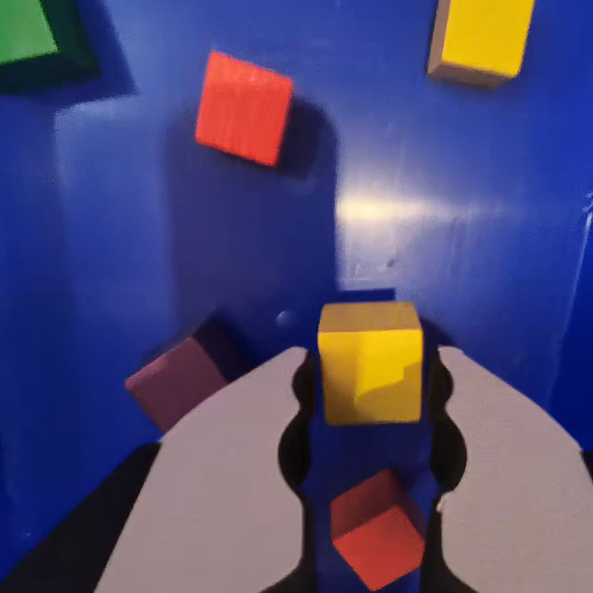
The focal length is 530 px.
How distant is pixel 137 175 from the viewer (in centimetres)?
16.8

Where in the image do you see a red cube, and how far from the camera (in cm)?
(244, 107), 14.3 cm

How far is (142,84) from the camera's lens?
16.4 centimetres

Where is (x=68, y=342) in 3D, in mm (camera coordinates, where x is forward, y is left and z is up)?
(177, 68, -17)

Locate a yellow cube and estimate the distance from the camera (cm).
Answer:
(371, 363), 12.7 cm

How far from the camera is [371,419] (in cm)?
13.1

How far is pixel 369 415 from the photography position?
130 mm

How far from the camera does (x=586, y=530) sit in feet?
0.221

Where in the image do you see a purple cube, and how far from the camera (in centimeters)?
[179, 377], 15.1 centimeters

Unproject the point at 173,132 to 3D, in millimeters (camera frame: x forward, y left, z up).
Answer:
(166, 32, 43)

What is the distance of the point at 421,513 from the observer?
0.591 ft

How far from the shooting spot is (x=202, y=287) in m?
0.172

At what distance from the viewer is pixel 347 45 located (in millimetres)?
159
